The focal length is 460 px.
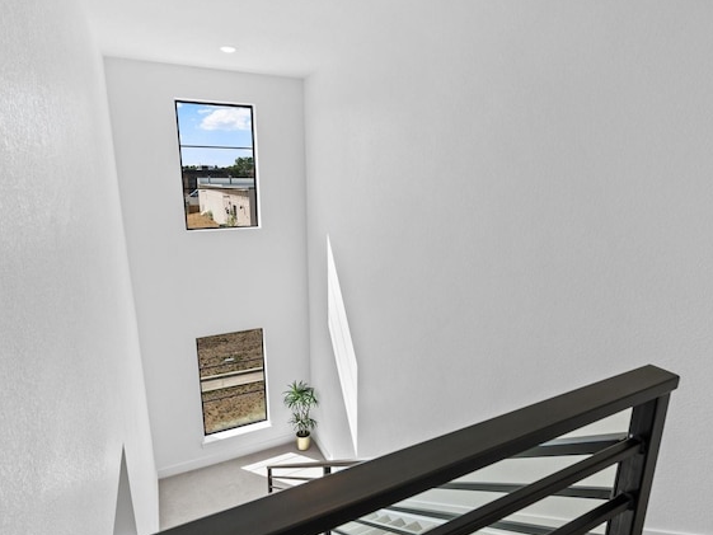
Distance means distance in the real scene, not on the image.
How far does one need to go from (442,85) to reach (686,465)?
2.21m

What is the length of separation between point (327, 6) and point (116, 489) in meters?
3.24

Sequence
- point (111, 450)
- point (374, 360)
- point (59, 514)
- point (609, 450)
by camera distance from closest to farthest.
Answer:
point (609, 450)
point (59, 514)
point (111, 450)
point (374, 360)

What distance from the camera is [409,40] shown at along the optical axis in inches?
119

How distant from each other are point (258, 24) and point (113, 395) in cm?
291

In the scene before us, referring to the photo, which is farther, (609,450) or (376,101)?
(376,101)

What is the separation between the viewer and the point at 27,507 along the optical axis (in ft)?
3.38

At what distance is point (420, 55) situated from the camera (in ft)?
9.62

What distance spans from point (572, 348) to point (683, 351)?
1.61 feet

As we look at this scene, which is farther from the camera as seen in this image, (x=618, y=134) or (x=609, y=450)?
(x=618, y=134)

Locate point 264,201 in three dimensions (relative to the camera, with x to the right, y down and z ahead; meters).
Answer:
(-1.08, -0.78, 5.55)

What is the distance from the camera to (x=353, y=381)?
4.55 m

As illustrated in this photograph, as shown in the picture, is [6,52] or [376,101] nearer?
[6,52]

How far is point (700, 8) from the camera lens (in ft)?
4.67

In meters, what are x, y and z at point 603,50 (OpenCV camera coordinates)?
(0.95, -0.83, 1.76)

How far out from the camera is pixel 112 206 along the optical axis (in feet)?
12.5

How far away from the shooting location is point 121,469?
102 inches

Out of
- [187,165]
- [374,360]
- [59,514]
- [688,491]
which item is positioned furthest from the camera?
[187,165]

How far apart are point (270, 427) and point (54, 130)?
502cm

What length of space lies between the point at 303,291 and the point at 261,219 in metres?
1.06

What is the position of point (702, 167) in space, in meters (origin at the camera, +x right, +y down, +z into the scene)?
(1.11, -0.32, 1.45)

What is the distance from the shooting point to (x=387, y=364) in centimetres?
375

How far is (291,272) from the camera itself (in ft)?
19.2
